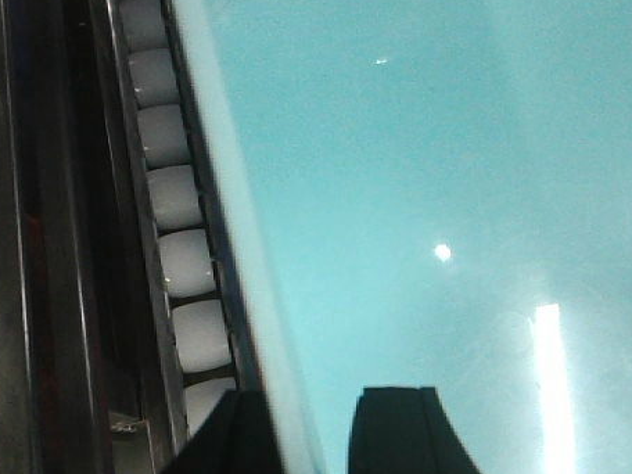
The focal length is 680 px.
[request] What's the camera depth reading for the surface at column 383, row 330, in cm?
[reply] The distance from the camera to the surface at column 383, row 330 is 21.3 cm.
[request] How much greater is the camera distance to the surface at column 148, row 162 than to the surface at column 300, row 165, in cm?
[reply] Along the viewing axis, the surface at column 148, row 162 lies beyond the surface at column 300, row 165 by 10.4 cm.
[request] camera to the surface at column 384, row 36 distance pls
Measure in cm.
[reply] The estimated depth of the surface at column 384, row 36 from the camera is 21.7 cm.
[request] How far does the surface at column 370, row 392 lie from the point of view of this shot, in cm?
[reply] The estimated depth of the surface at column 370, row 392 from the camera is 10.5 cm.
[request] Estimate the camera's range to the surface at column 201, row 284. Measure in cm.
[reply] In camera coordinates, the surface at column 201, row 284 has a depth of 31.3 cm.
